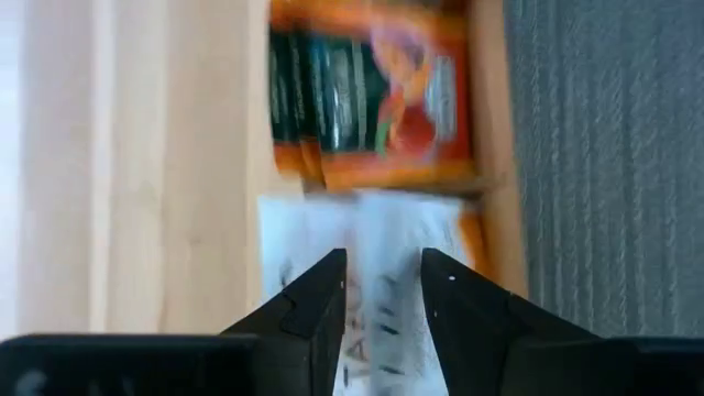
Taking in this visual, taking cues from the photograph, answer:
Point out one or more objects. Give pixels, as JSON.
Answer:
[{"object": "white tea sachet", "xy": [374, 224]}]

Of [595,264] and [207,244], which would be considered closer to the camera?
[595,264]

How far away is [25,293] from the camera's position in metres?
0.218

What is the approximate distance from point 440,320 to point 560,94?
0.467 ft

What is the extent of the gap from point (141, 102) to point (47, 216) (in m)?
0.093

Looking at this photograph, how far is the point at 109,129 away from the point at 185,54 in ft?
0.215

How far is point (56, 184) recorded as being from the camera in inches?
8.59

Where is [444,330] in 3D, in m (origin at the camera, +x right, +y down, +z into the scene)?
(0.025, 0.036, 0.099)

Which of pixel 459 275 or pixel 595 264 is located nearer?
pixel 459 275

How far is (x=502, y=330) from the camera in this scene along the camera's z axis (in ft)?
0.222

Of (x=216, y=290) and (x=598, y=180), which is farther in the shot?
(x=216, y=290)

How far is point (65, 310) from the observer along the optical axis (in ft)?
0.703

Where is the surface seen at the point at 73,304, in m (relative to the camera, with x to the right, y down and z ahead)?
(-0.171, 0.062, 0.214)

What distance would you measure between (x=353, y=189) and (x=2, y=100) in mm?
247

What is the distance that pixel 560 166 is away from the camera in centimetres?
17.8

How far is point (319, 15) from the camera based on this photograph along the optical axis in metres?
0.130

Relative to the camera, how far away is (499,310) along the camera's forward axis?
7.0 cm

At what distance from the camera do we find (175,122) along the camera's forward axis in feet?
0.686
